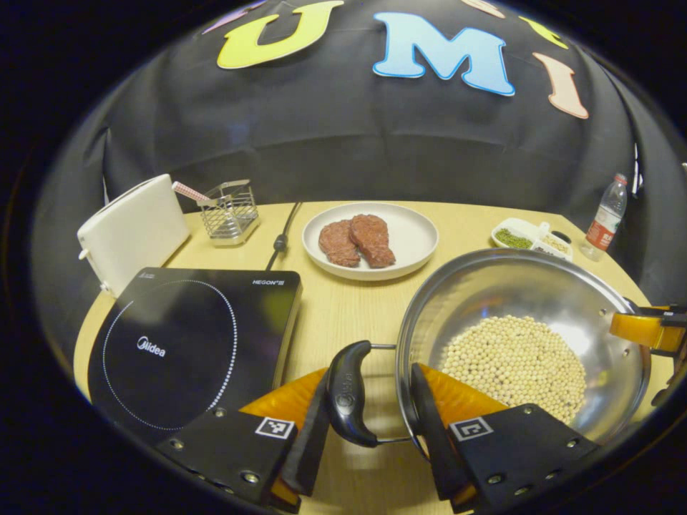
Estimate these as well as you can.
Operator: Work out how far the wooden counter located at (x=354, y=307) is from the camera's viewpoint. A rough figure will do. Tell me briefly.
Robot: The distance from the camera to the wooden counter located at (x=354, y=307) is 0.27 metres.
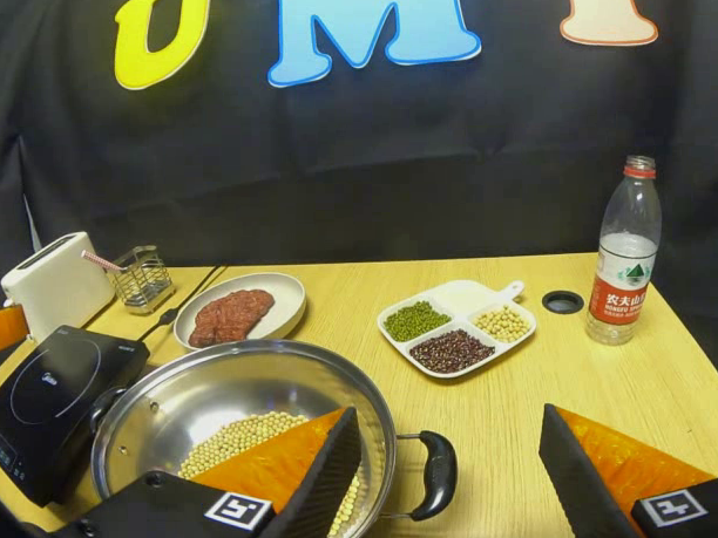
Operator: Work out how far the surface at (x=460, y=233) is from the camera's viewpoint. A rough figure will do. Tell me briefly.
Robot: The distance from the camera to the surface at (x=460, y=233) is 0.63 metres.
